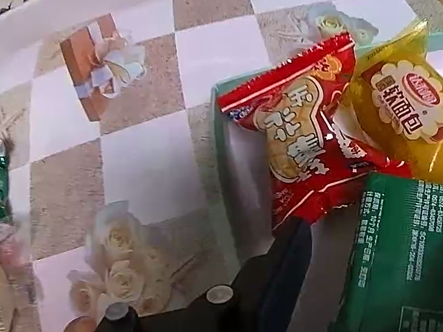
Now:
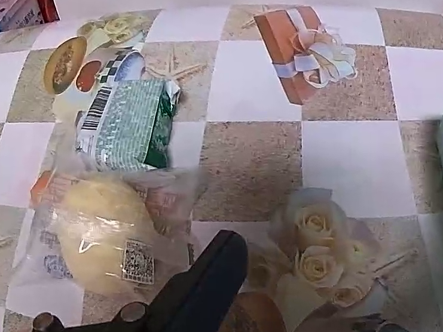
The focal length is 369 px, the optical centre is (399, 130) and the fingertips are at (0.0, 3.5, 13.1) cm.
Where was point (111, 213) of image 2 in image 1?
out of view
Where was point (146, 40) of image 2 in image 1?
out of view
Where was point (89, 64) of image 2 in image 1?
out of view
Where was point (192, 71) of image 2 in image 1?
[15, 117]
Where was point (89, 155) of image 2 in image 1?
out of view
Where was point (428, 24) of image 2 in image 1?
out of view
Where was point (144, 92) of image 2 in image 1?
out of view
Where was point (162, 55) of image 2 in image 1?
out of view
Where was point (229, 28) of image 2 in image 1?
[40, 64]
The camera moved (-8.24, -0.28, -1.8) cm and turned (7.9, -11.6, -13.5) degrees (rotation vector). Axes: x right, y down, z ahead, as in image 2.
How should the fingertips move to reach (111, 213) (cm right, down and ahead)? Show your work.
Same point in image 1: out of view, so can't triangulate
Depth by eye ≈ 12.1 cm
Right of the camera ≈ -12.5 cm
Down from the camera ≈ 3.6 cm
Offset = (right, down, depth) - fingertips = (-12.5, 3.6, 12.1) - (0.0, 3.5, 13.1) = (-12.5, 0.1, -1.0) cm
Between the fingers? no
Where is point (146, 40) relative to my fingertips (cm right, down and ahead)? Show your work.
Same point in image 1: out of view, so can't triangulate
Depth by eye ≈ 21.6 cm
Right of the camera ≈ -18.4 cm
Down from the camera ≈ -6.5 cm
Offset = (right, down, depth) - fingertips = (-18.4, -6.5, 21.6) - (0.0, 3.5, 13.1) = (-18.4, -10.0, 8.5) cm
Between the fingers? no
